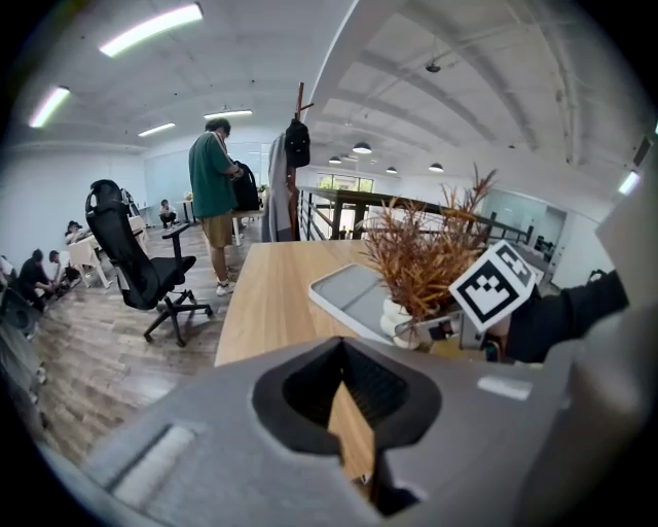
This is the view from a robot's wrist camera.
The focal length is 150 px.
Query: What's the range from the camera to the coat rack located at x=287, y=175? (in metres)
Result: Roughly 0.896 m
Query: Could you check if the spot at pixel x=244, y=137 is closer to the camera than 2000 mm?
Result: No
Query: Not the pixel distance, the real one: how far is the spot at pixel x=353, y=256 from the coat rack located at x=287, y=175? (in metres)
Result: Roughly 0.695 m
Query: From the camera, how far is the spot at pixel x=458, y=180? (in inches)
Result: Roughly 181.5 in
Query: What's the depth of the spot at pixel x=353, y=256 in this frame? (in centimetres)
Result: Roughly 65.6 cm
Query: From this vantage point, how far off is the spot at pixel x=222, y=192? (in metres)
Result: Roughly 1.086 m
